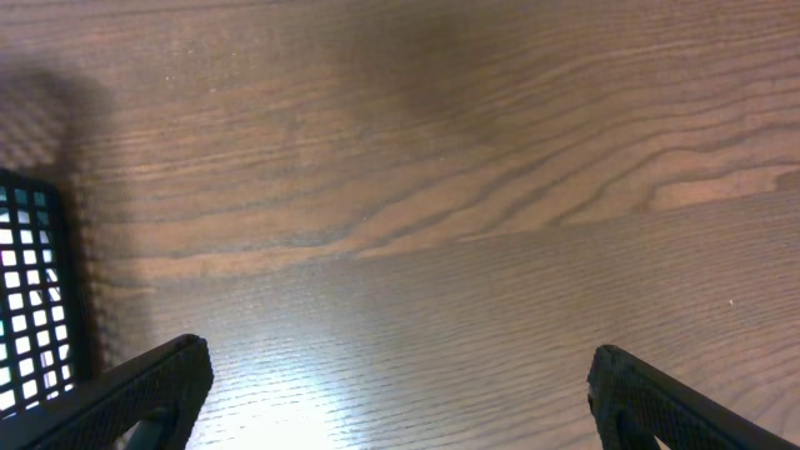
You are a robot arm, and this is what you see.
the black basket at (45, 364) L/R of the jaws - left
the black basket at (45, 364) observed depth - 23.8 cm
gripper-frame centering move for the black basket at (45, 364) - 20.9 cm to the left; 10.4 cm down
